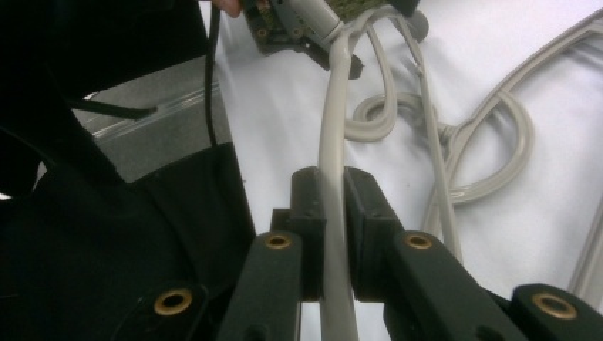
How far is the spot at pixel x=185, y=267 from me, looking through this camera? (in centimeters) about 32.1cm
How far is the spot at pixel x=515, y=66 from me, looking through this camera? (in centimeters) about 28.7cm
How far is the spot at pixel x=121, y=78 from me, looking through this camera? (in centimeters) about 137.0cm
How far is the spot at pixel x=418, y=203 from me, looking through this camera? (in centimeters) about 23.4cm
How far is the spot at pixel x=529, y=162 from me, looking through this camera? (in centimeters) about 23.1cm
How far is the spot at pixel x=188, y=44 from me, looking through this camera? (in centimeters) about 133.3cm
